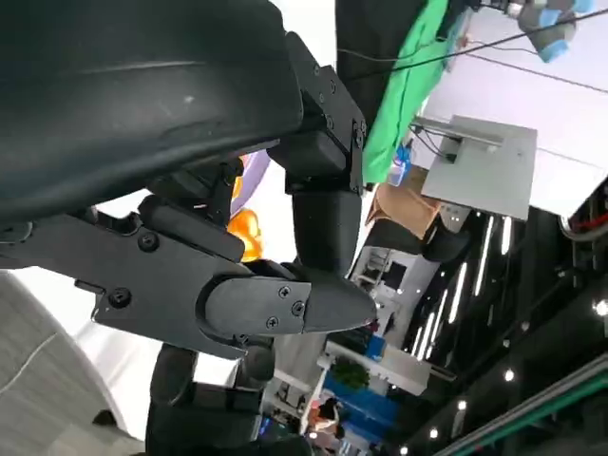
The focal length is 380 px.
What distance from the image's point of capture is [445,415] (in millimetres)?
4481

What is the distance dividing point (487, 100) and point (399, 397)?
440.2cm

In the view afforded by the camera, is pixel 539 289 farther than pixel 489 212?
Yes

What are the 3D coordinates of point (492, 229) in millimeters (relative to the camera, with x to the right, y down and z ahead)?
(2373, -1, 4816)

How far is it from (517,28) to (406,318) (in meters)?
4.360

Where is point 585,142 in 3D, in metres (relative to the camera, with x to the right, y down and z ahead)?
(1.526, -0.485, 2.040)

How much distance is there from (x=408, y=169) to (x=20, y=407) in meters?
1.499

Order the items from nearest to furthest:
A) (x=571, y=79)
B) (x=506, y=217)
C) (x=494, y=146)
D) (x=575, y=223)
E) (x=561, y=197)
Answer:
(x=506, y=217) → (x=494, y=146) → (x=571, y=79) → (x=561, y=197) → (x=575, y=223)

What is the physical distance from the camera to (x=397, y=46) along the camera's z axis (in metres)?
0.751

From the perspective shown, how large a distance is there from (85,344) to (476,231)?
5500 mm

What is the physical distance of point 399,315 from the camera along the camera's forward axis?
5499 millimetres

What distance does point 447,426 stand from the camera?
177.16 inches

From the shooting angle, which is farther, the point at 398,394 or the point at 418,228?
the point at 398,394

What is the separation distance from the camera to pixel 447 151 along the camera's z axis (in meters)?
1.463

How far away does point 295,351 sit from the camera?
4737mm

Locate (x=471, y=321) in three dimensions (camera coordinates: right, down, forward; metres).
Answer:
(2.083, 1.185, 4.770)

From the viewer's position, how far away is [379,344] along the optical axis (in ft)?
17.246

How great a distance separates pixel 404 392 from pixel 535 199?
3.773m

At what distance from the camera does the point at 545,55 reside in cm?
119.3

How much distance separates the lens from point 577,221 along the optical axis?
3592 mm

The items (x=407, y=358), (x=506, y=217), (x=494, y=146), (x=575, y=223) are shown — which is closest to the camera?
(x=506, y=217)

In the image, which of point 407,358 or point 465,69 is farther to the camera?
point 407,358

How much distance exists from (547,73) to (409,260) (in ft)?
12.849
